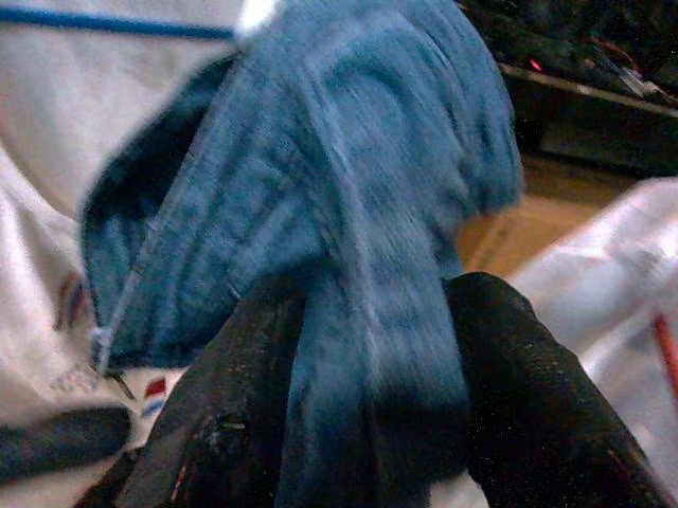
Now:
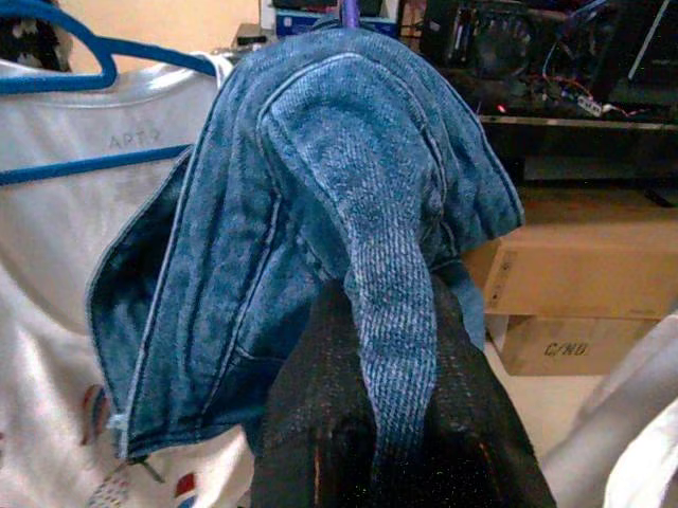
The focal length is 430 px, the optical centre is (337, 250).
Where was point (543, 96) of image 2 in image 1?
[587, 62]
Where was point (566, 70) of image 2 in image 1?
[620, 38]
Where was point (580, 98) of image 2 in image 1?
[622, 70]
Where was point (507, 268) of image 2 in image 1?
[502, 232]
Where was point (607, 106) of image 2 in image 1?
[649, 84]
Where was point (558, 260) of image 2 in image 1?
[552, 234]
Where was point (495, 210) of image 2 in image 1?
moved
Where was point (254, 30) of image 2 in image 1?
out of view
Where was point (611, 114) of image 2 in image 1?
[650, 96]
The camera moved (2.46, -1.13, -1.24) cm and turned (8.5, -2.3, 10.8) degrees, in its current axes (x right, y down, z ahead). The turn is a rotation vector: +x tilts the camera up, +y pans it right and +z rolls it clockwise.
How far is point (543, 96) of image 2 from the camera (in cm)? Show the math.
Same point in image 1: (587, 62)
Lens distortion: small
With the camera's turn undone = (587, 62) rotated by (-8.5, 2.3, -10.8) degrees = (562, 88)
Disparity in x = 562 − 543 = 19 px
Pixels from centre = 562 − 337 = 225 px
Depth = (focal length × move right − pixels from centre × move ahead) ÷ disparity = (430 × 2.46 − 225 × (-1.24)) ÷ 19 = (1057.8 − (-279)) ÷ 19 = 1336.8 ÷ 19 = 70.4 cm
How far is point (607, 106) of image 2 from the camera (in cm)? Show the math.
Same point in image 1: (649, 84)
Lens distortion: small
With the camera's turn undone = (649, 84) rotated by (-8.5, 2.3, -10.8) degrees = (628, 95)
Disparity in x = 628 − 607 = 21 px
Pixels from centre = 628 − 337 = 291 px
Depth = (focal length × move right − pixels from centre × move ahead) ÷ disparity = (430 × 2.46 − 291 × (-1.24)) ÷ 21 = (1057.8 − (-360.84)) ÷ 21 = 1418.64 ÷ 21 = 67.6 cm
